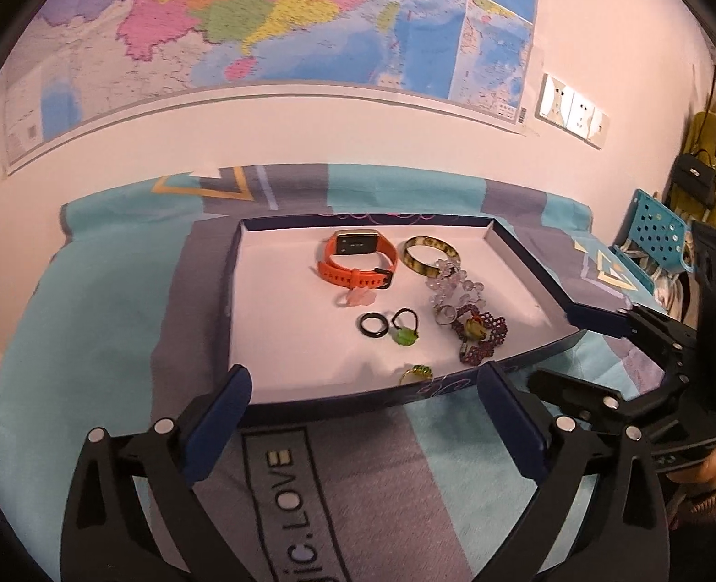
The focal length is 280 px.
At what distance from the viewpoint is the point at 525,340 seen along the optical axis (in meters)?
0.216

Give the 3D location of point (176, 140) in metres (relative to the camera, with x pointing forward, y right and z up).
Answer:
(0.267, -0.235, 0.192)

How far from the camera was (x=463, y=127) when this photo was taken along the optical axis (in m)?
0.346

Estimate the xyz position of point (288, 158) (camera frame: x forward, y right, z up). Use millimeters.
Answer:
(331, -91, 172)

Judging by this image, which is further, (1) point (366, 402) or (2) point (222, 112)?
(2) point (222, 112)

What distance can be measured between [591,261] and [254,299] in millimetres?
496

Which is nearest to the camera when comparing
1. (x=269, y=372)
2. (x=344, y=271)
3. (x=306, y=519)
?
(x=306, y=519)

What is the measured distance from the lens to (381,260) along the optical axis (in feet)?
0.888

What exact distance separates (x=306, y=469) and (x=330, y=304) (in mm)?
126

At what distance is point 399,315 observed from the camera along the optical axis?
221 mm

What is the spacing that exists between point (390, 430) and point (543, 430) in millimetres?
107

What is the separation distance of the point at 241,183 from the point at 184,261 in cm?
13.5

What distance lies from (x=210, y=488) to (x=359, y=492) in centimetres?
8.2

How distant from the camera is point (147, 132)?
24.5 cm

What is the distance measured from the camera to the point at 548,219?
1.541 ft

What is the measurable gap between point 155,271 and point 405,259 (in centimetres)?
25.0

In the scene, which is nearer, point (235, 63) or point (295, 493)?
point (295, 493)

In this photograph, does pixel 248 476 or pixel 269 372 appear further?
pixel 269 372

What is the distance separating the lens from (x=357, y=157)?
13.83 inches

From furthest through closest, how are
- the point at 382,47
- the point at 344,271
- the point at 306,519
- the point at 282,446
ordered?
1. the point at 382,47
2. the point at 344,271
3. the point at 282,446
4. the point at 306,519

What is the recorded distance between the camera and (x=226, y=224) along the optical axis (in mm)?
287

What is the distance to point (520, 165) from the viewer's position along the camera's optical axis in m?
0.404

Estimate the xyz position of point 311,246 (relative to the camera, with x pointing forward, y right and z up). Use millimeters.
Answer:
(273, -46, 43)
